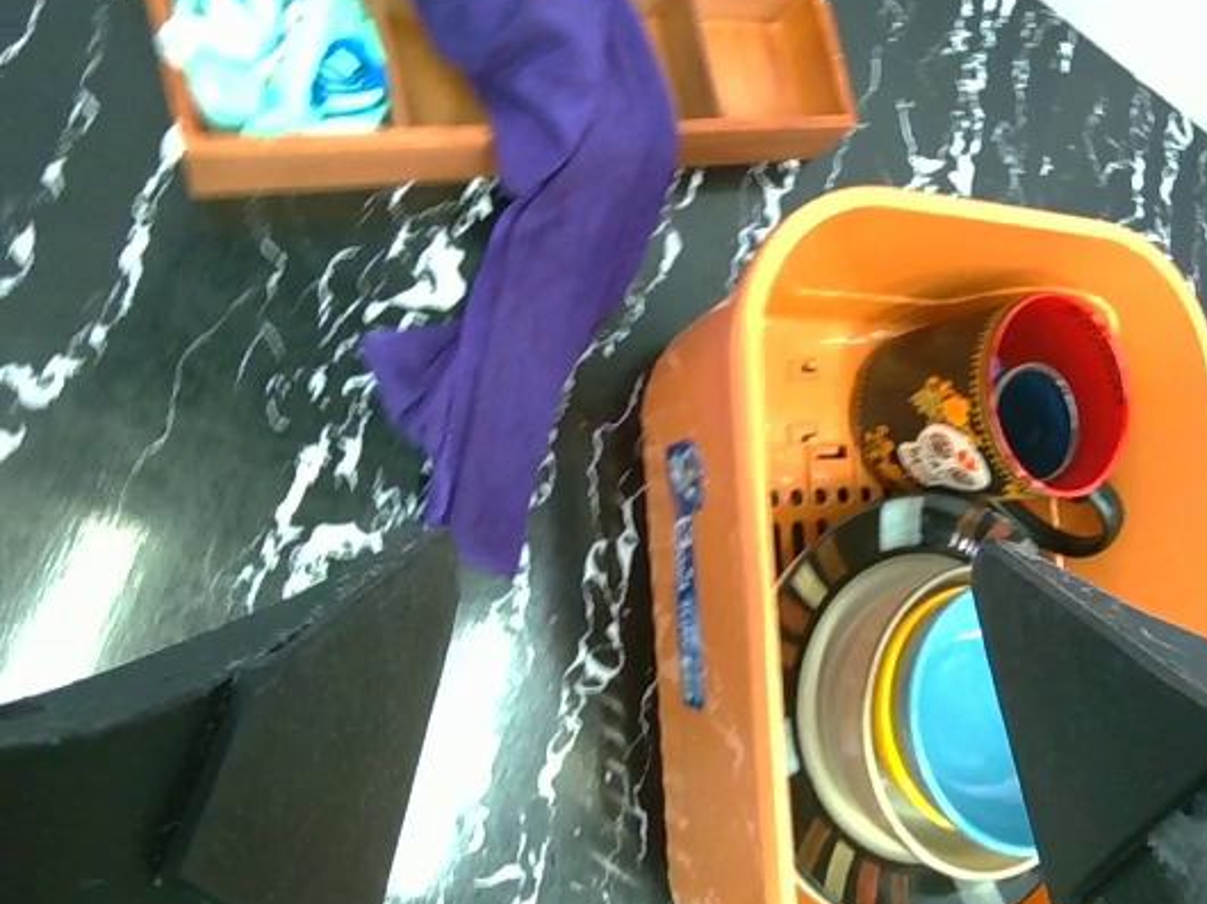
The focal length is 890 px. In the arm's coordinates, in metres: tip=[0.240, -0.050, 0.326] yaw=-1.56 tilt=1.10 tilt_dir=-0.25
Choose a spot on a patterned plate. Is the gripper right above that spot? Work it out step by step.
Patterned plate: at (902, 898)
Spot straight below the gripper: (427, 586)
Gap right in the picture ≈ 0.222 m
Gap up in the picture ≈ -0.149 m
Picture right, in the arm's axes = (cos(yaw), sin(yaw)) = (cos(-1.56), sin(-1.56)) = (0.011, -1.000)
Picture up, in the arm's axes = (-sin(yaw), cos(yaw)) = (1.000, 0.011)
Move = gap right * picture right + gap up * picture up = 0.222 * (0.011, -1.000) + (-0.149) * (1.000, 0.011) = (-0.147, -0.224) m
New position = tip + move = (0.240, -0.050) + (-0.147, -0.224) = (0.093, -0.274) m
Distance to move = sqrt((-0.147)^2 + (-0.224)^2) = 0.268 m
Lined up (within 0.02 m)? 0.268 >= 0.02, so no
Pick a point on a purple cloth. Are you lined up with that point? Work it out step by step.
Purple cloth: at (524, 7)
Spot straight below the gripper: (427, 586)
Gap right in the picture ≈ 0.009 m
Gap up in the picture ≈ 0.251 m
Picture right, in the arm's axes = (cos(yaw), sin(yaw)) = (cos(-1.56), sin(-1.56)) = (0.011, -1.000)
Picture up, in the arm's axes = (-sin(yaw), cos(yaw)) = (1.000, 0.011)
Move = gap right * picture right + gap up * picture up = 0.009 * (0.011, -1.000) + 0.251 * (1.000, 0.011) = (0.251, -0.006) m
New position = tip + move = (0.240, -0.050) + (0.251, -0.006) = (0.491, -0.056) m
Distance to move = sqrt(0.251^2 + (-0.006)^2) = 0.251 m
Lined up (within 0.02 m)? 0.251 >= 0.02, so no
